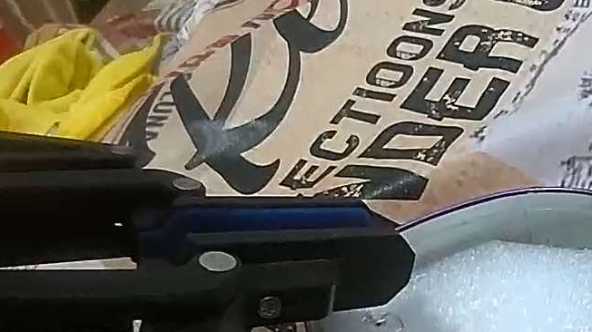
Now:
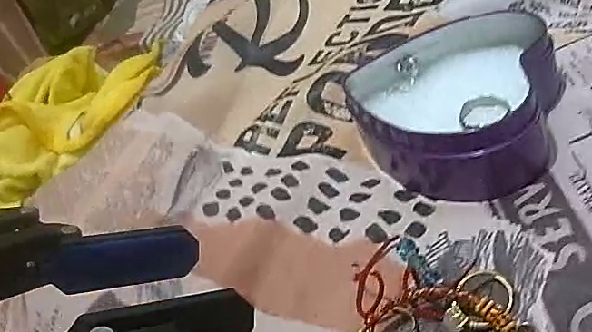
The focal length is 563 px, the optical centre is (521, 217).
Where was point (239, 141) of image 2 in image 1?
hidden
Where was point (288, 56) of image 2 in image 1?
[258, 157]
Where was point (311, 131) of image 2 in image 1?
hidden
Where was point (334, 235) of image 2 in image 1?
out of view
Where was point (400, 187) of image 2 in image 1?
out of view
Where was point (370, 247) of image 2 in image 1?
out of view
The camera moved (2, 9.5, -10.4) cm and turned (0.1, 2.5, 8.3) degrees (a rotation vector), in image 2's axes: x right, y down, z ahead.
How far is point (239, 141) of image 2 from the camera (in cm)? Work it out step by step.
In image 1: hidden, so can't triangulate
Depth ≈ 27.2 cm
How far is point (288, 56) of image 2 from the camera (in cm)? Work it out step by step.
In image 1: (258, 157)
Lens distortion: too large to triangulate
Depth ≈ 32.8 cm
